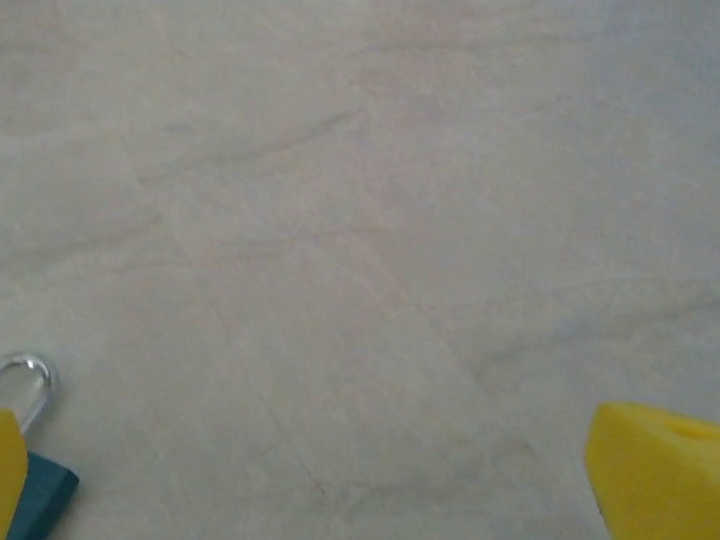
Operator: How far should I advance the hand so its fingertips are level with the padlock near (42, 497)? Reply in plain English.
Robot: The approach-axis offset between the TCP and the padlock near (42, 497) is 0.020 meters.
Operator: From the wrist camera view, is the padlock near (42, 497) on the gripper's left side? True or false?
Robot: True.
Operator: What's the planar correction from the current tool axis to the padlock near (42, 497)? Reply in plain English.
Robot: Aligning the claw with the padlock near (42, 497) in the tool frame takes 0.060 meters to the left and 0.042 meters down.
